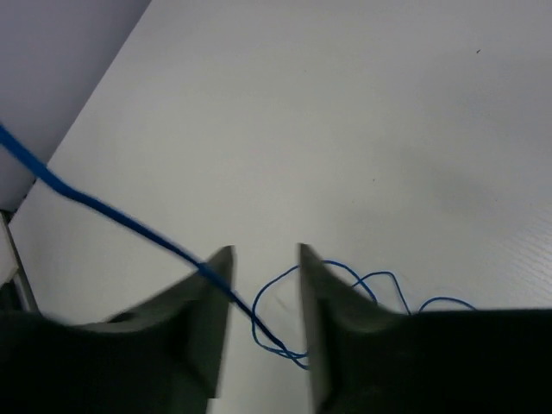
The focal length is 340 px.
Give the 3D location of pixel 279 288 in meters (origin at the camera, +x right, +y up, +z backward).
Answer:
(0.002, -0.055, -0.239)

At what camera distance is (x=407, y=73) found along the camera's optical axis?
23.9 centimetres

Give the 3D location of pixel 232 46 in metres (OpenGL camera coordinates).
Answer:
(-0.048, 0.175, -0.363)

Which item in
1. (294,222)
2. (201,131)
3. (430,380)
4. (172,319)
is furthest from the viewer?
(201,131)

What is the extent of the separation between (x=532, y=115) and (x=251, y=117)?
20.9cm

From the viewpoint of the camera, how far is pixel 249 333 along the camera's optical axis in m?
0.240

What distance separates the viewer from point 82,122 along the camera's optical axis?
507 millimetres

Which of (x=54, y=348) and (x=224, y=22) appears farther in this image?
(x=224, y=22)

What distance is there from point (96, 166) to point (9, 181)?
242mm

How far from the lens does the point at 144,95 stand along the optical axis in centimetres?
43.0

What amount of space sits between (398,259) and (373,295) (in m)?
0.026

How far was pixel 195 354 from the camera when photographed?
7.7 cm

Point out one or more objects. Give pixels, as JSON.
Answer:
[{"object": "cord", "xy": [112, 211]}]

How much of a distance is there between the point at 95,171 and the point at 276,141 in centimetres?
27.8

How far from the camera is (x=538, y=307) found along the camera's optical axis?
0.544ft

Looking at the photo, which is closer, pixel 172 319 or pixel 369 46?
pixel 172 319

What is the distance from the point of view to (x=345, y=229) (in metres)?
0.227

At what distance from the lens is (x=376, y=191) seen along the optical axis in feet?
0.733
